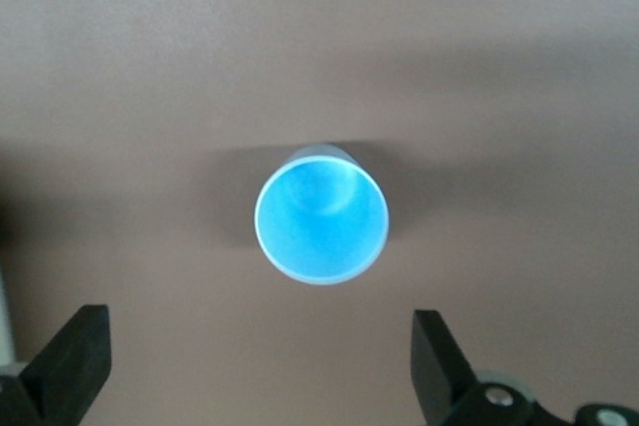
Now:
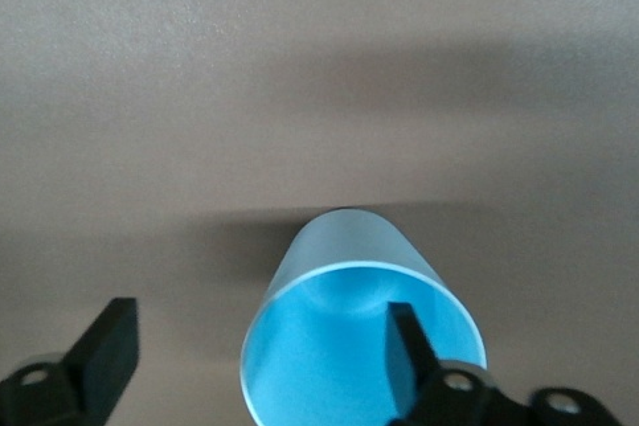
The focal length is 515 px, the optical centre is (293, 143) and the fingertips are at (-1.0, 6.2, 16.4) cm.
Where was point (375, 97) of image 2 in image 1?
[335, 74]
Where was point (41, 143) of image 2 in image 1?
[122, 105]
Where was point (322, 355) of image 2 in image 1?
[305, 233]
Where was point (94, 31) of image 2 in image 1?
[157, 33]
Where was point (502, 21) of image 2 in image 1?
[414, 27]
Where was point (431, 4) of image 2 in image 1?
[369, 15]
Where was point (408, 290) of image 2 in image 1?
[354, 193]
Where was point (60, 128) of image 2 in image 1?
[134, 96]
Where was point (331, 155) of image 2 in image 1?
[308, 111]
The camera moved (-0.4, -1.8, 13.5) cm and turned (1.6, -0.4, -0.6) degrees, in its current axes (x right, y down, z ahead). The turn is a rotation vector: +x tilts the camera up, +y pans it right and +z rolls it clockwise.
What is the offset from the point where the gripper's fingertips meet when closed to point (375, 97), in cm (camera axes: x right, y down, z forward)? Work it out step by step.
Match in image 1: (335, 74)
Lens distortion: small
With the camera's turn undone = (335, 74) rotated by (-1.6, 0.4, 0.6) degrees = (339, 89)
Disparity in x = 339 − 375 = -36 px
Pixels from centre = 339 − 293 = 46 px
Depth = (focal length × move right − pixels from centre × move ahead) ÷ disparity = (515 × (-0.4) − 46 × 13.5) ÷ (-36) = (-206 − 621) ÷ (-36) = -827 ÷ (-36) = 23.0 cm
Right of the camera = (x − centre x) × depth ÷ focal length = (375 − 293) × 23.0 ÷ 515 = 3.7 cm
Down from the camera = (y − centre y) × depth ÷ focal length = (97 − 143) × 23.0 ÷ 515 = -2.1 cm
From the fingertips = (right, down, depth) − fingertips = (3.7, -2.1, 23.0) − (-1.0, 6.2, 16.4) = (4.7, -8.3, 6.6) cm
Between the fingers? no
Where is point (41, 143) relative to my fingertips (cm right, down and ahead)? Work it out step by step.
Match in image 1: (122, 105)
Lens distortion: small
With the camera's turn undone = (122, 105) rotated by (-1.6, 0.4, 0.6) degrees = (127, 118)
Disparity in x = 127 − 41 = 86 px
Pixels from centre = 127 − 293 = -166 px
Depth = (focal length × move right − pixels from centre × move ahead) ÷ disparity = (515 × (-0.4) − (-166) × 13.5) ÷ 86 = (-206 − (-2241)) ÷ 86 = 2035 ÷ 86 = 23.7 cm
Right of the camera ≈ -11.7 cm
Down from the camera ≈ 0.0 cm
From the fingertips = (right, down, depth) − fingertips = (-11.7, 0.0, 23.7) − (-1.0, 6.2, 16.4) = (-10.7, -6.2, 7.3) cm
Between the fingers? no
